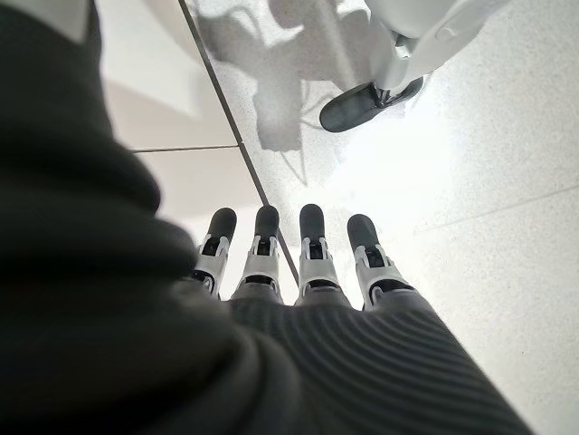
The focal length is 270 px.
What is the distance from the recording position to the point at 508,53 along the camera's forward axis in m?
0.421

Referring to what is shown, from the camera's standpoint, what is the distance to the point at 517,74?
425 mm

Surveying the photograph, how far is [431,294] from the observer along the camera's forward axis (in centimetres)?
52.9

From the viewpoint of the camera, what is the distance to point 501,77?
43.2cm

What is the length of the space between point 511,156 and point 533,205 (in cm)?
9.5

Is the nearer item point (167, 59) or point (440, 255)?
point (167, 59)

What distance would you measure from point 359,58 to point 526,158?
331 millimetres

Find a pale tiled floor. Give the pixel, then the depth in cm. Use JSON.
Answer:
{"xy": [470, 181], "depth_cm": 47.3}

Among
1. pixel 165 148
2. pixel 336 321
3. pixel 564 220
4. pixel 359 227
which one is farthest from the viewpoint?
pixel 564 220

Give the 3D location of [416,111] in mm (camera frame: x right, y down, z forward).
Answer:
(267, -190, 472)

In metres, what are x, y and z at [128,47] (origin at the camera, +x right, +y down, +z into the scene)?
(-0.152, -0.190, 0.296)

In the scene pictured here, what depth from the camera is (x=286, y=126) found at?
0.529 m

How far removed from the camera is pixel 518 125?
440mm

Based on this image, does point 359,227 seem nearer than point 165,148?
Yes

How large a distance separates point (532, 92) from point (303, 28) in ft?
1.303

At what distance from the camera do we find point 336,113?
0.480 meters

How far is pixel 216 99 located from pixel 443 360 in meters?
0.486

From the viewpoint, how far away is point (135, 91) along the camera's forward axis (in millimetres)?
284
